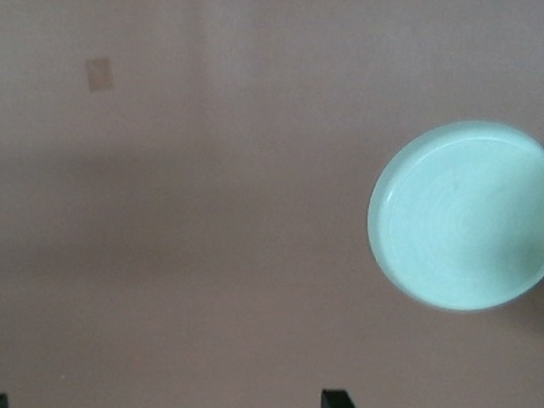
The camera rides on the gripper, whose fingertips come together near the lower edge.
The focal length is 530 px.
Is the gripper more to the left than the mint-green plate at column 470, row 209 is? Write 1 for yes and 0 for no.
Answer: 1
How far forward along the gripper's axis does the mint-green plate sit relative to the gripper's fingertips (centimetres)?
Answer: 31.7 centimeters in the pointing direction.
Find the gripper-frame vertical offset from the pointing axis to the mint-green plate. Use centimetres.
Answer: Roughly 2.8 centimeters up.
